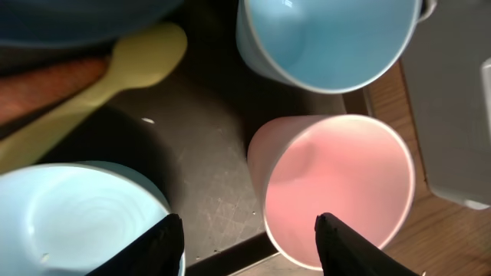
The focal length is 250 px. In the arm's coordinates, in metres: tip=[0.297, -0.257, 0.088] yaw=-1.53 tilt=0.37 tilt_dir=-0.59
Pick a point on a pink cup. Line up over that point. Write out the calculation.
Pink cup: pixel (331, 165)
Going straight down, the gripper lands at: (218, 163)
Gap right in the image ≈ 0.071 m
Gap up in the image ≈ 0.004 m
Image right, in the arm's axes = (cos(yaw), sin(yaw)) = (cos(-1.53), sin(-1.53)) = (0.041, -0.999)
Image up, in the arm's axes = (-sin(yaw), cos(yaw)) = (0.999, 0.041)
Move = gap right * image right + gap up * image up = 0.071 * (0.041, -0.999) + 0.004 * (0.999, 0.041) = (0.007, -0.071) m
Goal = tip + move = (0.297, -0.257) + (0.007, -0.071) = (0.304, -0.328) m
Distance to move = sqrt(0.007^2 + (-0.071)^2) = 0.071 m
Lined up to begin with (within 0.02 m)? 0.071 >= 0.02, so no
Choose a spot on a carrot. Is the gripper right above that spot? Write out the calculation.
Carrot: pixel (33, 89)
Going straight down, the gripper lands at: (218, 163)
Gap right in the image ≈ -0.105 m
Gap up in the image ≈ 0.053 m
Image right, in the arm's axes = (cos(yaw), sin(yaw)) = (cos(-1.53), sin(-1.53)) = (0.041, -0.999)
Image up, in the arm's axes = (-sin(yaw), cos(yaw)) = (0.999, 0.041)
Move = gap right * image right + gap up * image up = -0.105 * (0.041, -0.999) + 0.053 * (0.999, 0.041) = (0.049, 0.107) m
Goal = tip + move = (0.297, -0.257) + (0.049, 0.107) = (0.346, -0.150) m
Distance to move = sqrt(0.049^2 + 0.107^2) = 0.118 m
Lined up (within 0.02 m)? 0.118 >= 0.02, so no
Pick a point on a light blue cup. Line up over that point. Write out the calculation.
Light blue cup: pixel (360, 38)
Going straight down, the gripper lands at: (218, 163)
Gap right in the image ≈ 0.063 m
Gap up in the image ≈ 0.077 m
Image right, in the arm's axes = (cos(yaw), sin(yaw)) = (cos(-1.53), sin(-1.53)) = (0.041, -0.999)
Image up, in the arm's axes = (-sin(yaw), cos(yaw)) = (0.999, 0.041)
Move = gap right * image right + gap up * image up = 0.063 * (0.041, -0.999) + 0.077 * (0.999, 0.041) = (0.080, -0.060) m
Goal = tip + move = (0.297, -0.257) + (0.080, -0.060) = (0.377, -0.317) m
Distance to move = sqrt(0.080^2 + (-0.060)^2) = 0.100 m
Lined up to begin with (within 0.02 m)? 0.100 >= 0.02, so no
